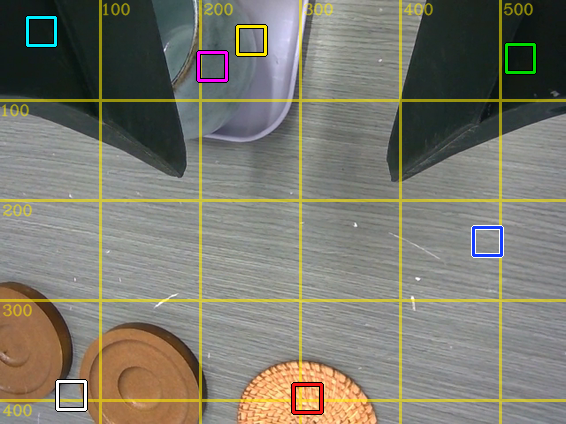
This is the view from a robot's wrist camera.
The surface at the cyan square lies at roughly 64mm from the camera.
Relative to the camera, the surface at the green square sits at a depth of 66mm.
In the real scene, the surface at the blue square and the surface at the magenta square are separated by 197mm, point to point.
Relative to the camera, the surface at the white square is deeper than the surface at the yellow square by 117mm.
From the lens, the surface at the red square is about 257mm away.
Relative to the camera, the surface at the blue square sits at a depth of 222mm.
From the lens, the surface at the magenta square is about 161mm away.
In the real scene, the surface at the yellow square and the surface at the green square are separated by 152mm, point to point.
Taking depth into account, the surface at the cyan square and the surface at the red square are 267mm apart.
